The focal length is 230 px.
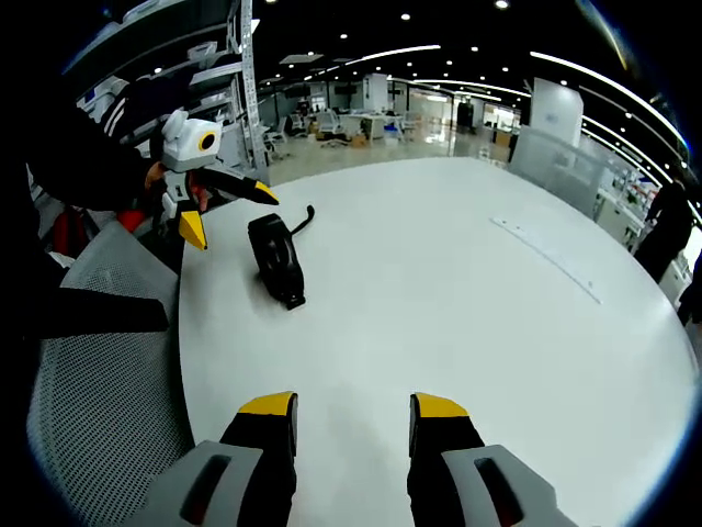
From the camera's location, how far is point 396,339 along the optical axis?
0.713 ft

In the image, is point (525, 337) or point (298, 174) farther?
point (298, 174)

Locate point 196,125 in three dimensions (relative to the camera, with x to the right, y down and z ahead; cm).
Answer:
(-18.6, -18.0, 18.1)

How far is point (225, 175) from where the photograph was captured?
10.54 inches

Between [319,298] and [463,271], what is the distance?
0.18 m

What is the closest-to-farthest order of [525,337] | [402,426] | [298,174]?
[402,426], [525,337], [298,174]

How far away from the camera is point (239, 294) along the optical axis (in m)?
0.27

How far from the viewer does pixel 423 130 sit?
4178mm

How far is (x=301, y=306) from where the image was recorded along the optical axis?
0.25 m

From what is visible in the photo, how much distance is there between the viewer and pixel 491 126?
398.2cm

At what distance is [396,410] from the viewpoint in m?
0.17

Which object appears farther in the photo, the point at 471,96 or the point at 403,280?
the point at 471,96

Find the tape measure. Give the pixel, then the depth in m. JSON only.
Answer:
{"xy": [276, 258], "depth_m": 0.255}

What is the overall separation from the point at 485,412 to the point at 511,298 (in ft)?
0.50

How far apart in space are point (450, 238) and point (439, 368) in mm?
214

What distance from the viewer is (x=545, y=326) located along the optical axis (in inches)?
8.15

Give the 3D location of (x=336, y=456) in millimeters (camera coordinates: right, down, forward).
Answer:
(-14, 136, 141)

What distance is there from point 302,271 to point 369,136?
425.1 cm
